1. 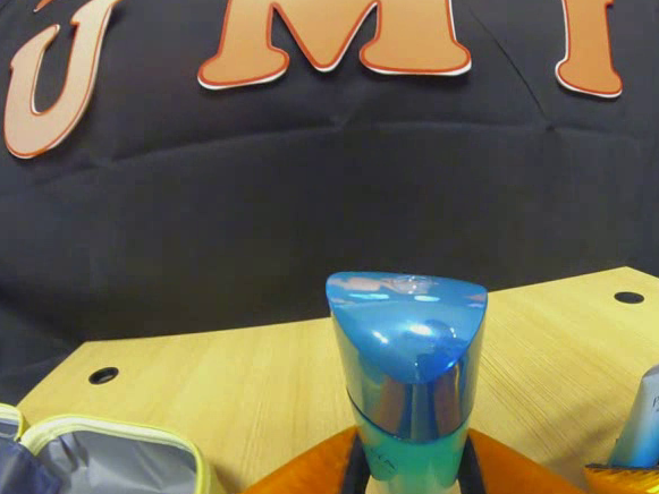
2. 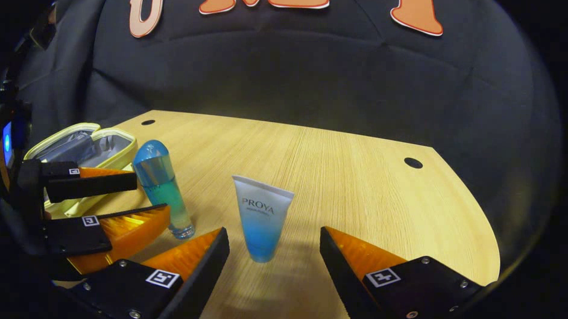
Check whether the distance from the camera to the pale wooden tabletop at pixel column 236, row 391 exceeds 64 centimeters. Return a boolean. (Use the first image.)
false
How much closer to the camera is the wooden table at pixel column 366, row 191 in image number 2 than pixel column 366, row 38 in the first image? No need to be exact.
11 centimeters
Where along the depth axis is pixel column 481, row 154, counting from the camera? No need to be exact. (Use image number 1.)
50 centimeters
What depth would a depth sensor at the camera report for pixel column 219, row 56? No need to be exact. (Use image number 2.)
45 centimeters
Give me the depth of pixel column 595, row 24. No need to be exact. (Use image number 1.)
41 centimeters
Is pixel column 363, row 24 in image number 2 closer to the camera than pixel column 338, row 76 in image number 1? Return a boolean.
true
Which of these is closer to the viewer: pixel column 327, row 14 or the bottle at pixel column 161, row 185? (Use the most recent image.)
the bottle at pixel column 161, row 185
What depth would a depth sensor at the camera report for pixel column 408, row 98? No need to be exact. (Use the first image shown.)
47 centimeters
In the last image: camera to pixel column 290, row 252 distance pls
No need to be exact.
22 centimeters
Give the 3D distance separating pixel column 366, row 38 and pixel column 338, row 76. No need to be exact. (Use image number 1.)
8 centimeters
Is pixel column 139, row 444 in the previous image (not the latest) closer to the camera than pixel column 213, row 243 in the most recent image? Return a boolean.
false
